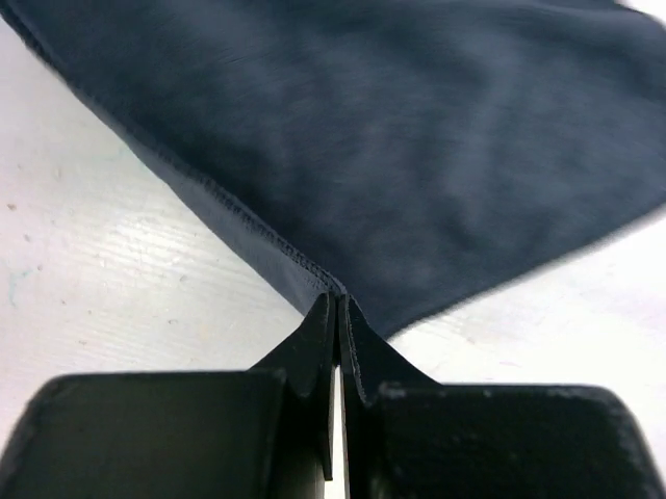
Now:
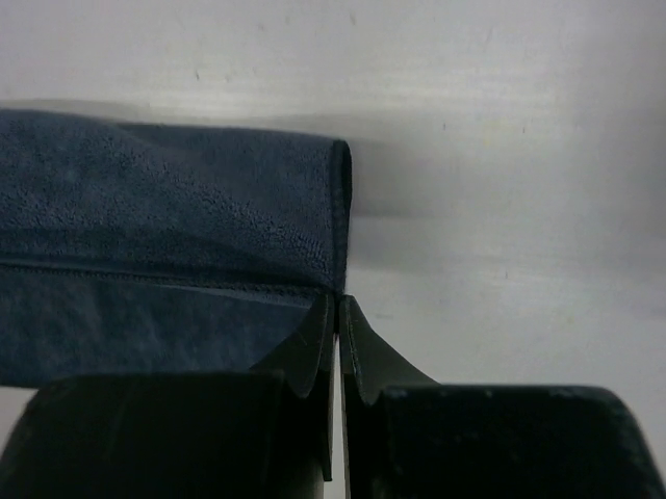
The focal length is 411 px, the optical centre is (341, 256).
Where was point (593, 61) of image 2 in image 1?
out of view
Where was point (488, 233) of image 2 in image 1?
[601, 93]
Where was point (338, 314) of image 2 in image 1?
on the gripper
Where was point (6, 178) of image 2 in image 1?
out of view
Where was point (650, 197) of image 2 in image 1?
out of view
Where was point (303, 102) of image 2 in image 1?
out of view
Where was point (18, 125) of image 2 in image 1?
out of view
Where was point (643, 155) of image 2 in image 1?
out of view
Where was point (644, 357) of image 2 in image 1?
out of view
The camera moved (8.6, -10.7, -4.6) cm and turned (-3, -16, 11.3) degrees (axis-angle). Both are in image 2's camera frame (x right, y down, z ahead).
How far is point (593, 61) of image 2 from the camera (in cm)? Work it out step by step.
Same point in image 1: out of view, so can't triangulate
Estimated depth ≈ 17.0 cm
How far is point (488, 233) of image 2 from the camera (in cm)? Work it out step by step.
Same point in image 1: (601, 93)
Lens distortion: small
Without the rotation = (601, 93) rotated by (3, 16, -11.3) degrees = (758, -54)
Shift in y = -54 - 233 = -287 px
Pixels from centre = -54 - 256 = -310 px
Depth = (focal length · move down - pixels from centre · move ahead) / shift = (411 · (-10.7) - (-310) · (-4.6)) / (-287) = (-4397.7 - 1426) / (-287) = -5823.7 / (-287) = 20.3 cm
